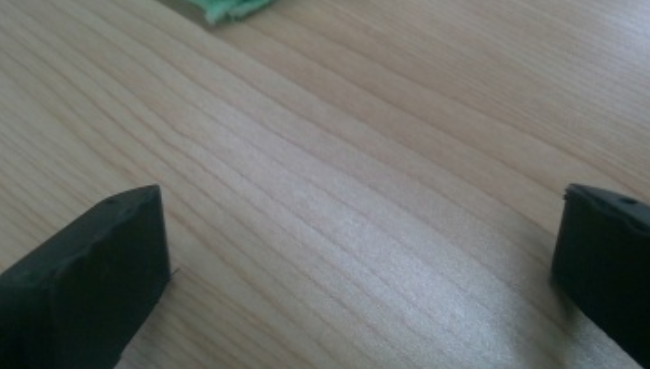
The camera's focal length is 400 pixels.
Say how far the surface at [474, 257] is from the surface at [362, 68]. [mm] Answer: ~67 millimeters
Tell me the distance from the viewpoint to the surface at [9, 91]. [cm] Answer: Roughly 12.8 centimeters.
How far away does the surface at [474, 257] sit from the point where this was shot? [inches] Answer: Roughly 3.9 inches.
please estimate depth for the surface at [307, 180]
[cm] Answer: Close to 11.0 centimeters.
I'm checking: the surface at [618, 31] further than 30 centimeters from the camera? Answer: nope
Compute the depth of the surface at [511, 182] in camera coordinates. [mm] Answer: The depth is 107 millimeters.
